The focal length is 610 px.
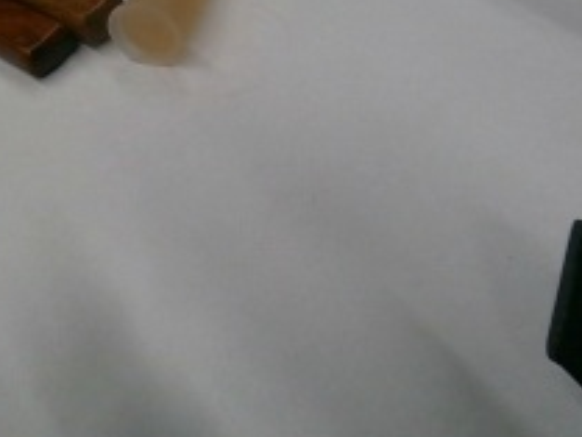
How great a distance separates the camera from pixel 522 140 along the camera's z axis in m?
0.146

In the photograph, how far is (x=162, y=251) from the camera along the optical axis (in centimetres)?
13.0

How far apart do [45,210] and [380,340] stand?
0.080 meters

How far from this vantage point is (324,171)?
0.142m

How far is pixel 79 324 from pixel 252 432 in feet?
0.135

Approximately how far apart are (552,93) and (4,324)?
137 mm

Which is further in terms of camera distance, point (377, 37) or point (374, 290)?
point (377, 37)

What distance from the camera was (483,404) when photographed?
0.114 m

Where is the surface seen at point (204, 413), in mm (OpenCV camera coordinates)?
(-16, 36, 112)

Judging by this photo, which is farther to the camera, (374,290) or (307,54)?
(307,54)

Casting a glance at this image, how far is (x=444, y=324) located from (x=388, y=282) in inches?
0.51

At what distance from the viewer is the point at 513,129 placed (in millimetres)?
148

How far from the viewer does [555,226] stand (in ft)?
0.440

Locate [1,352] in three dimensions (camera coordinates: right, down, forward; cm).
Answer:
(-5.9, 2.7, 11.7)

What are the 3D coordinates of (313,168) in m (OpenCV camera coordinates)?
(0.005, -0.012, 0.142)

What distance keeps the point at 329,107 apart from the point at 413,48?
0.030m

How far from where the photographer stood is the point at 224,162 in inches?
5.64

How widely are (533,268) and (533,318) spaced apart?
0.011m

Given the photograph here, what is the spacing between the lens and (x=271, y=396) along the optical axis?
11.4 cm

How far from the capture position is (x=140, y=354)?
11.8cm

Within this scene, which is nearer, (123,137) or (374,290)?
(374,290)
